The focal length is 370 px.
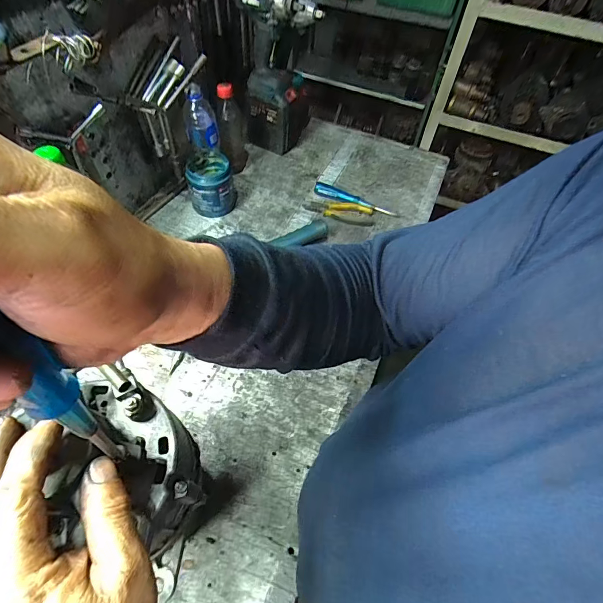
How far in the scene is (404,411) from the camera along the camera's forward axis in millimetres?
283

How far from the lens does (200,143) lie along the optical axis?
2.421ft

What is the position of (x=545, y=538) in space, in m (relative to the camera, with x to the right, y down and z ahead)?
(0.115, 0.112, 0.174)

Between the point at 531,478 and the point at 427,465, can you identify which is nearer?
the point at 531,478

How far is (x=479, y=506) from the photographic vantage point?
0.205m

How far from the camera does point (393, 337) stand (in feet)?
1.071

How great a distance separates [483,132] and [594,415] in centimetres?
135.8

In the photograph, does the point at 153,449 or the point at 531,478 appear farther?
the point at 153,449

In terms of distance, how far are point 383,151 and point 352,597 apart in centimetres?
93.3

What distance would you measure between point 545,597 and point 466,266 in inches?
7.10

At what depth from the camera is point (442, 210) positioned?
1.470m

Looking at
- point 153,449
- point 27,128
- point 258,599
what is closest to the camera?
point 153,449

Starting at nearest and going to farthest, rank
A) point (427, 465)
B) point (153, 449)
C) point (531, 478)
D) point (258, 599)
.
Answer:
point (531, 478) < point (427, 465) < point (153, 449) < point (258, 599)

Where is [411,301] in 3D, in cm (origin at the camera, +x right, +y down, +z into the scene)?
(8.6, 0.0, 28.9)

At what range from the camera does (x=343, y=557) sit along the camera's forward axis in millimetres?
280

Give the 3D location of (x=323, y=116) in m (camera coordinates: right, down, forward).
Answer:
(0.101, -0.847, 1.687)

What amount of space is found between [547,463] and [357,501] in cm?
15.3

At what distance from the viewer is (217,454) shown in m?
0.525

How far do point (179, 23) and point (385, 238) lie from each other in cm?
60.8

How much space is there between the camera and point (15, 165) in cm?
10.8

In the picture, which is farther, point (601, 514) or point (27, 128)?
point (27, 128)

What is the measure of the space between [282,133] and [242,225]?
27.6cm

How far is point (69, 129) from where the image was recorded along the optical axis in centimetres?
55.1
